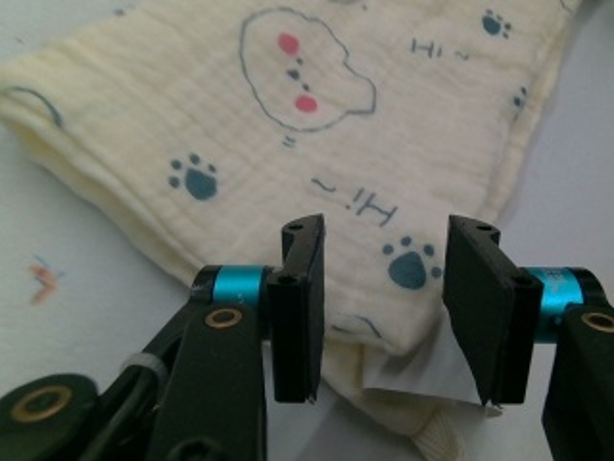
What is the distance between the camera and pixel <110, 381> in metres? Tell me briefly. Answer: Approximately 0.105 m.
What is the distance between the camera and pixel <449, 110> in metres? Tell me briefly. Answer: Approximately 0.165 m.
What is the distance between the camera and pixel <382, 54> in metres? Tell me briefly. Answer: Approximately 0.169 m.
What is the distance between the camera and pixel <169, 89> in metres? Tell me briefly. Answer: Approximately 0.116 m.
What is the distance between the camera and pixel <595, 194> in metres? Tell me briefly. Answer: Approximately 0.156 m.
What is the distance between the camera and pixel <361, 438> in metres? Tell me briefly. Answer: Approximately 0.105 m.
